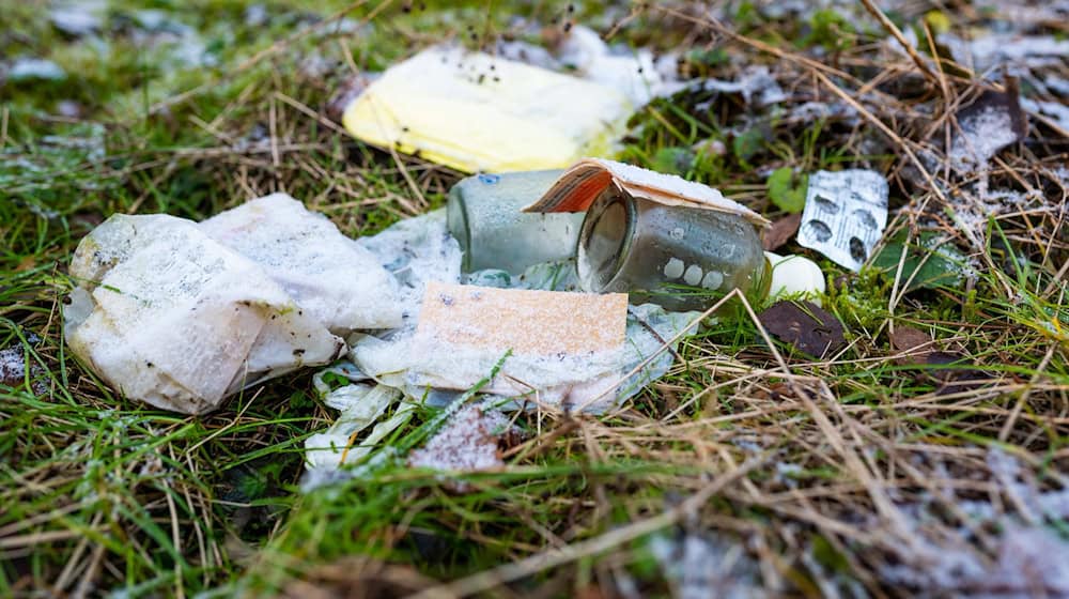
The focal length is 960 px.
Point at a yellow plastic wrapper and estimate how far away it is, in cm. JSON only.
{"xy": [487, 113], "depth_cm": 66.5}
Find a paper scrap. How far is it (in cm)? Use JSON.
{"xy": [523, 319], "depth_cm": 47.3}
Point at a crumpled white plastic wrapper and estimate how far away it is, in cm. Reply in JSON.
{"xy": [218, 301], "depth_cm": 43.4}
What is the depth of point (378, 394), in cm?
45.7
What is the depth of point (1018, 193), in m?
0.577
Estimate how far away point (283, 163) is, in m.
0.673
